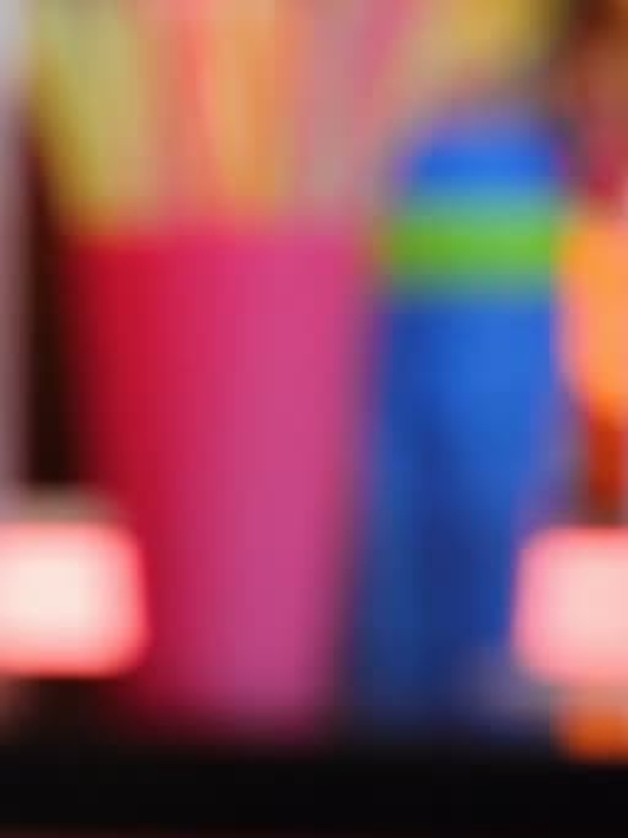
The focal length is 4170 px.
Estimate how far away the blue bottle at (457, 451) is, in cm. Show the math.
Edges: (489, 110), (445, 722)
True span ≈ 17.8 cm
Span in pixels = √((489 - 445)² + (722 - 110)²) = 614 px
Depth = focal length · true span / span in pixels = 4170 · 17.8 / 614 = 120.9 cm
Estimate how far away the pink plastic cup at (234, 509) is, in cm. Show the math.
Edges: (218, 223), (218, 727)
True span ≈ 14.2 cm
Span in pixels = 727 - 223 = 504 px
Depth = focal length · true span / span in pixels = 4170 · 14.2 / 504 = 117.5 cm
